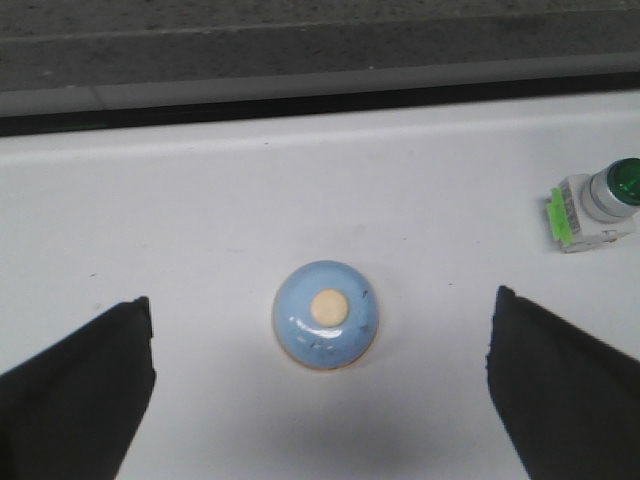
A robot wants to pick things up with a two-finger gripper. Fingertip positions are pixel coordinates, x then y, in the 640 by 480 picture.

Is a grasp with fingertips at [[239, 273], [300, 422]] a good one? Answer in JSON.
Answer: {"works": false, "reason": "slips"}

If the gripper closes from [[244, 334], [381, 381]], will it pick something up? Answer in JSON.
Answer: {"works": false, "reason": "slips"}

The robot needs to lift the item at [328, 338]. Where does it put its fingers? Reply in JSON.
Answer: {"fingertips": [[258, 295], [392, 338]]}

